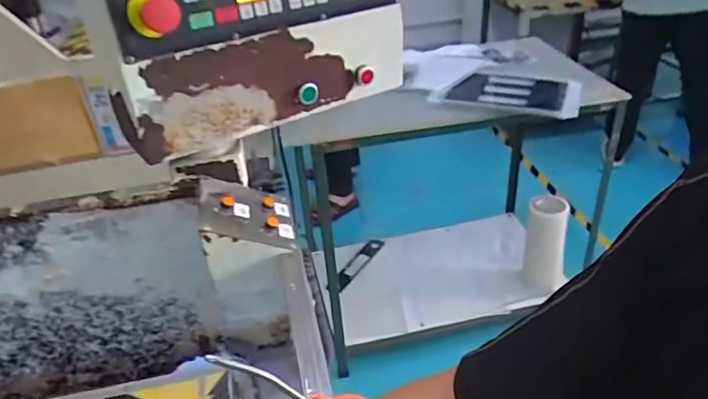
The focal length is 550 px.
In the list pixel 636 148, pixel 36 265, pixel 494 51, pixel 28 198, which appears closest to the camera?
pixel 36 265

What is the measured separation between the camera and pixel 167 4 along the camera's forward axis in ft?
1.81

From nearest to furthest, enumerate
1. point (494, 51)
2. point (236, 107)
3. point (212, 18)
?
point (212, 18), point (236, 107), point (494, 51)

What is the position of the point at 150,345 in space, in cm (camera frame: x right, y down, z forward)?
(-33.0, 23.6, 89.3)

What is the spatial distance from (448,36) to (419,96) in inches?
50.04

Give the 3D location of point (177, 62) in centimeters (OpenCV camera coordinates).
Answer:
(-20.6, -15.9, 64.2)

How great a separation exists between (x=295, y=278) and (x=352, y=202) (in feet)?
5.16

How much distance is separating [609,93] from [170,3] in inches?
44.05

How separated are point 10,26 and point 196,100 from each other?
75.2 cm

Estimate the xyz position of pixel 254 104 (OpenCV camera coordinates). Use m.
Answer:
(-0.130, -0.124, 0.722)

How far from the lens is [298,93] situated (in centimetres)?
74.8

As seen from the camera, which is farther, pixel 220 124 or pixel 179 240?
pixel 179 240

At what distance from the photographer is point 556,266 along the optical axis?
5.615 feet

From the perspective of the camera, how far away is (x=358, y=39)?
0.77 metres

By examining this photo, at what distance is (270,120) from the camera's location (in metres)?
0.74

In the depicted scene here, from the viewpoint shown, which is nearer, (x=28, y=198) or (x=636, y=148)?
(x=28, y=198)

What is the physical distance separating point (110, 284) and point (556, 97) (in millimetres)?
1046

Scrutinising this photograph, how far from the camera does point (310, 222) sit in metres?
2.20

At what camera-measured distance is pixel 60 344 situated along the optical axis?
0.86m

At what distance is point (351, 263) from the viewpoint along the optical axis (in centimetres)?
190.2

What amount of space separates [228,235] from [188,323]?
0.29 m

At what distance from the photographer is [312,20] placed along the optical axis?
2.337 feet
